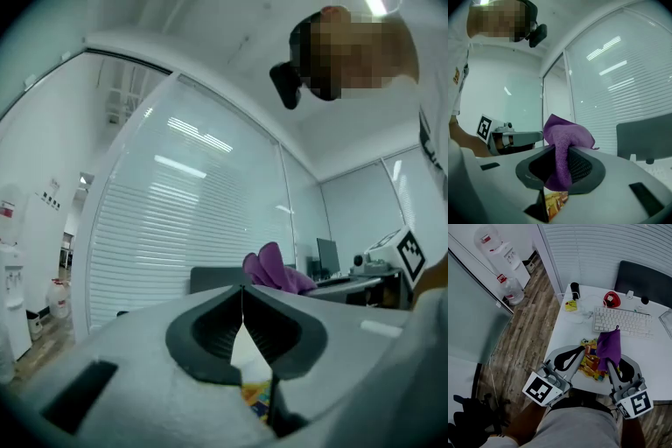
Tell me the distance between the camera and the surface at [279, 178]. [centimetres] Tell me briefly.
Approximately 114.7 cm.
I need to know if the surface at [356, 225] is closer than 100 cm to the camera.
no
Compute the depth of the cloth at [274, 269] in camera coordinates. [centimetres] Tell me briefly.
Roughly 12.3 cm from the viewpoint.
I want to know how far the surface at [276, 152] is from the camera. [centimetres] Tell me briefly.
Around 126.4 cm.
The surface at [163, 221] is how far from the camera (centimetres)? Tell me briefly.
Around 53.5 cm.
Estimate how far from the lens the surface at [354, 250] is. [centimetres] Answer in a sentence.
The depth is 137.5 cm.
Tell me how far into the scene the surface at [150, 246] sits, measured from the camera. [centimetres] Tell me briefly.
48.8 cm, roughly.
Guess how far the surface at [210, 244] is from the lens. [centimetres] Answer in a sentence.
I'd estimate 62.6 cm.
